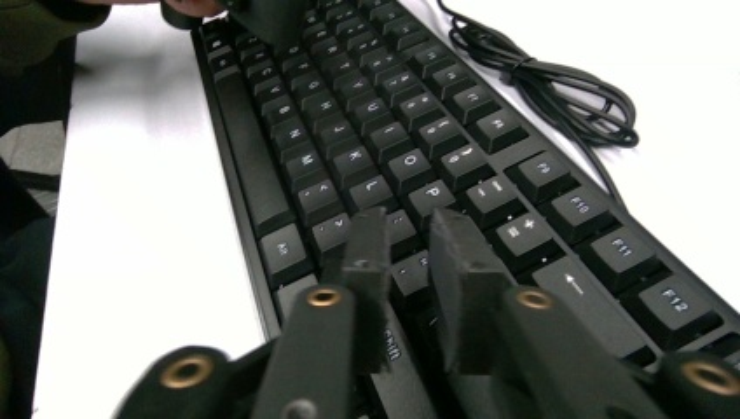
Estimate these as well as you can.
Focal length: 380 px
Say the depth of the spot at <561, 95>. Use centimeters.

~18.0 centimeters.

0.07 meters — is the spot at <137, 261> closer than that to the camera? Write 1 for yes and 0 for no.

0

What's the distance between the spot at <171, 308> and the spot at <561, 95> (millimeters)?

~197 millimeters.

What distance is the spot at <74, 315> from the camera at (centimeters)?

~15.7 centimeters.

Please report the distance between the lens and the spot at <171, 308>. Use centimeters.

~15.2 centimeters.

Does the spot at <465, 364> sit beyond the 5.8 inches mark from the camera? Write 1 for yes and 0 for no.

0

